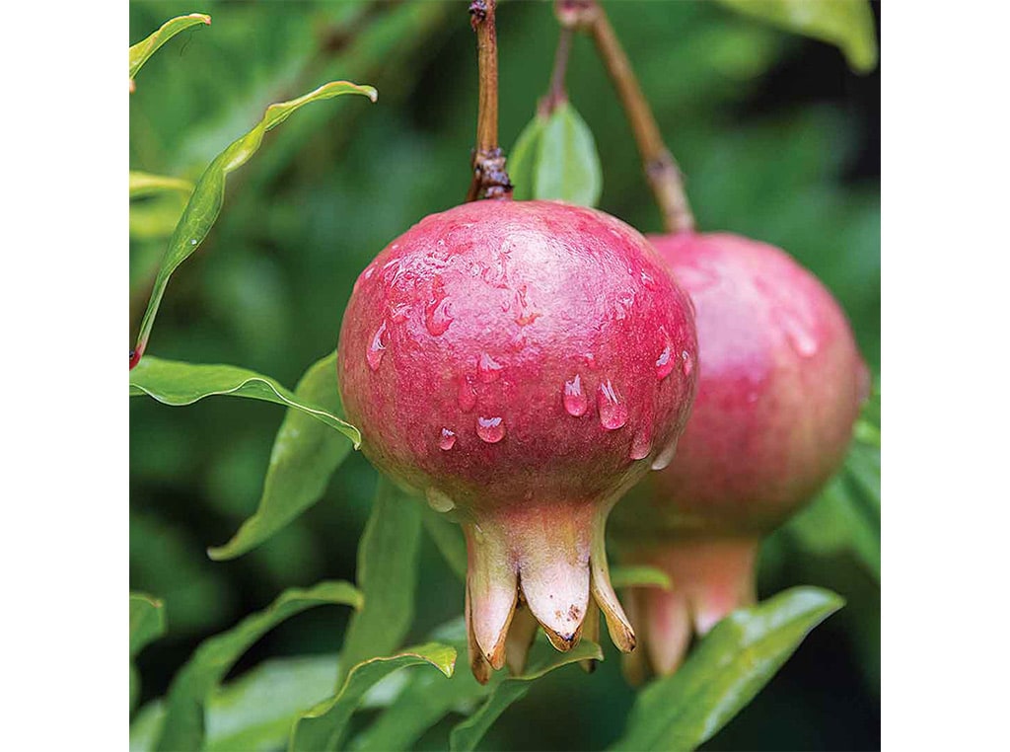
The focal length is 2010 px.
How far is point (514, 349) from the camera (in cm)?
30.5
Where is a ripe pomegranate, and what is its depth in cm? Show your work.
Position in the image: (521, 399)
Endpoints: (501, 200), (561, 649)
Apparent size = sqrt((561 - 501)^2 + (649 - 200)^2) = 453 px
Real size ≈ 7.1 cm
Distance from the camera = focal length * real size / apparent size = 2010 * 7.1 / 453 = 31.5 cm
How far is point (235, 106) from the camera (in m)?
0.480
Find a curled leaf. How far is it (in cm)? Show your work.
Position in the image: (215, 194)
Endpoints: (130, 366), (332, 81)
Apparent size = sqrt((332 - 130)^2 + (366 - 81)^2) = 349 px
Real size ≈ 5.7 cm
Distance from the camera = focal length * real size / apparent size = 2010 * 5.7 / 349 = 32.8 cm
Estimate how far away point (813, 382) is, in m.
0.372
